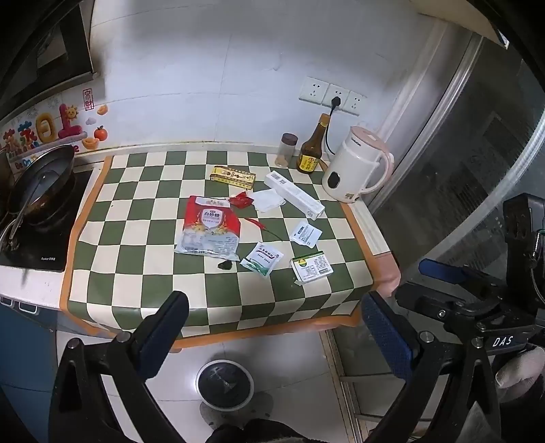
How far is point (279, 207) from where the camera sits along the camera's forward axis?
616 millimetres

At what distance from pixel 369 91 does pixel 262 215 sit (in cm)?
60.9

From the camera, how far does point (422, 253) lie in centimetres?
61.2

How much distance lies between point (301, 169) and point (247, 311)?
52.7cm

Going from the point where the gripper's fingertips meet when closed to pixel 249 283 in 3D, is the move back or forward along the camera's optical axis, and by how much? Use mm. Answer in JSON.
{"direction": "forward", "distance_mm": 323}

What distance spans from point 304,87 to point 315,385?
4.712 ft

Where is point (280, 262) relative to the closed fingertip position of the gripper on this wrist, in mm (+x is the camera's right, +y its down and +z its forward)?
(17, 42, 374)

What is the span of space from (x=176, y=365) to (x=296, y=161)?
3.815ft

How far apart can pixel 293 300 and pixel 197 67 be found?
2.239 ft

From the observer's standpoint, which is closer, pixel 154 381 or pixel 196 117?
pixel 196 117

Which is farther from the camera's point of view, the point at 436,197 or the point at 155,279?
the point at 436,197

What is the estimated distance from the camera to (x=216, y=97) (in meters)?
0.536

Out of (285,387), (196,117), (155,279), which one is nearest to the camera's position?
(155,279)

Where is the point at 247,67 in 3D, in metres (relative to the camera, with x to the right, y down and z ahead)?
(-0.078, -0.481, 0.475)

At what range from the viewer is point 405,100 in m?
0.504

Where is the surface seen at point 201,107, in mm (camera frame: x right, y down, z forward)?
(-229, -392, 553)

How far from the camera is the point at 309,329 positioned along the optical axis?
63.7 cm

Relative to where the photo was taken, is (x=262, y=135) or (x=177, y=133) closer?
(x=177, y=133)

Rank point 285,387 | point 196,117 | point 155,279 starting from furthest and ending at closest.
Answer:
point 285,387 > point 196,117 > point 155,279

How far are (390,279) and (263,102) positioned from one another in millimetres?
694

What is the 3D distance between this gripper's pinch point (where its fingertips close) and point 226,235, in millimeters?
389

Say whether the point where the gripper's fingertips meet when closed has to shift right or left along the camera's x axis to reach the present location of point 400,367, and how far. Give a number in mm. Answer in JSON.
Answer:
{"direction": "right", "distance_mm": 56}

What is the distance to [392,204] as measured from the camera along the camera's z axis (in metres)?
0.731

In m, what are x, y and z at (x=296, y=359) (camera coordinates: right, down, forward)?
(0.131, 0.741, 1.047)

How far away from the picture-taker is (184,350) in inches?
36.39

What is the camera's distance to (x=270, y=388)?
91.1 centimetres

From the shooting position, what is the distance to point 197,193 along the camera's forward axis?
568 millimetres
